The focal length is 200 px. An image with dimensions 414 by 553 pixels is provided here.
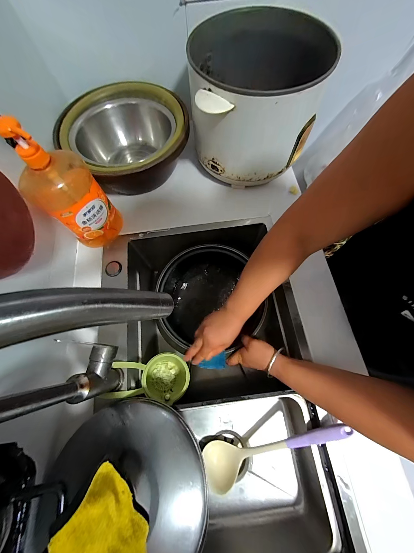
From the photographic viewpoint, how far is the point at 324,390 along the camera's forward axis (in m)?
0.333

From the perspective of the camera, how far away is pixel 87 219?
418 mm

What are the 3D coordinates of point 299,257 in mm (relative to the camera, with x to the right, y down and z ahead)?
(163, -33, 354)

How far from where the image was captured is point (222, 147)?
1.471 ft

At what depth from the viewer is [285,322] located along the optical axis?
1.545ft

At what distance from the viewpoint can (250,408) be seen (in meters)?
0.468

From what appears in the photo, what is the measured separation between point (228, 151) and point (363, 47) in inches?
20.88

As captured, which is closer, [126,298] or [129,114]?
[126,298]

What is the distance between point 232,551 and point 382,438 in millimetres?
329

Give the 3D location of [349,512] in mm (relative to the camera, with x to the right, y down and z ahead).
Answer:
(235, 389, 329)

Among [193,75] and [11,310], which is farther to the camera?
[193,75]

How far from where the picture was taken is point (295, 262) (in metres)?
0.362

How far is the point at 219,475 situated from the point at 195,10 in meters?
0.997

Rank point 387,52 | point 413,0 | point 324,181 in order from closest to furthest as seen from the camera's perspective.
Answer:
1. point 324,181
2. point 413,0
3. point 387,52

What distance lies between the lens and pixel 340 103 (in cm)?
66.9

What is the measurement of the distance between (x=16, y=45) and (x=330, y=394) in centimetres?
99.2

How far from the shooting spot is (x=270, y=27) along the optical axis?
43.9 centimetres

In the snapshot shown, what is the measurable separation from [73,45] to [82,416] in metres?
0.858

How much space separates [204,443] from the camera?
16.97 inches

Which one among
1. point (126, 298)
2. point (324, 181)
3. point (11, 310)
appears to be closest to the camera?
point (11, 310)

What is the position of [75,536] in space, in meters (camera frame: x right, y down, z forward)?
(-0.109, 0.215, 0.165)

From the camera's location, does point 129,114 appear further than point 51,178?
Yes

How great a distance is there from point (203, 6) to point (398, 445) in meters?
0.880
